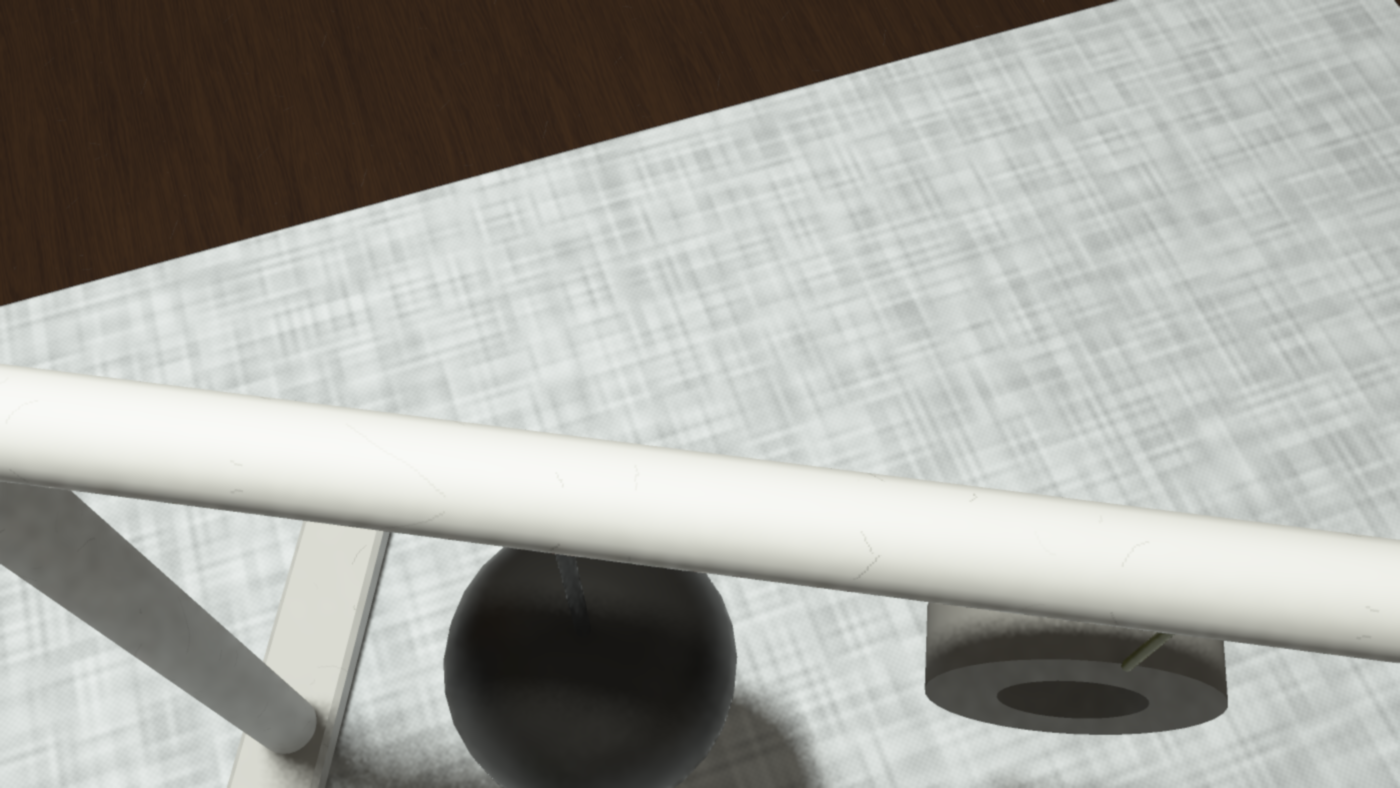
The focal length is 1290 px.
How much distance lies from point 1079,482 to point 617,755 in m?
0.270

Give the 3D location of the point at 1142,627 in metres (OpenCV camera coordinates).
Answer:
(0.069, 0.037, 0.202)

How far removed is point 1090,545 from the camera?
7.80 inches

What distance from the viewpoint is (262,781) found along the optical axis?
0.429 m

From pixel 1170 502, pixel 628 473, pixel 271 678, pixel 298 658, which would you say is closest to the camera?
pixel 628 473

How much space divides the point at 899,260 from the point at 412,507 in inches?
14.36

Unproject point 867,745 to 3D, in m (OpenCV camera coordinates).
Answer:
(0.058, 0.122, 0.448)

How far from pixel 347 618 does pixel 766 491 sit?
293mm

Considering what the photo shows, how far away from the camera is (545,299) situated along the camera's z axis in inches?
20.73

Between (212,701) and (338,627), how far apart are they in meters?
0.088

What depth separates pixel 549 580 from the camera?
0.289 meters

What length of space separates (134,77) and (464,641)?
1509 mm

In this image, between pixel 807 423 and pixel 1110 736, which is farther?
pixel 807 423

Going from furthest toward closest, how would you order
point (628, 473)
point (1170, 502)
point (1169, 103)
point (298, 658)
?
point (1169, 103) > point (1170, 502) > point (298, 658) > point (628, 473)

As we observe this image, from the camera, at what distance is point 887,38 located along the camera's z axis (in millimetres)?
1628

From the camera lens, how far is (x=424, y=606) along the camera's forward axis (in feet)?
1.537

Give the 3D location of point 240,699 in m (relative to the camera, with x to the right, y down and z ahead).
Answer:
(-0.133, 0.088, 0.373)

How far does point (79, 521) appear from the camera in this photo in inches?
10.45

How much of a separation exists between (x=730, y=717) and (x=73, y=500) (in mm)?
251

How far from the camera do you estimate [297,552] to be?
1.524 feet

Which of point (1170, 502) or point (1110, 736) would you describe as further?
point (1170, 502)

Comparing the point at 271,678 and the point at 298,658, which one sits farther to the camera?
the point at 298,658

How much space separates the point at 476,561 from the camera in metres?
0.476
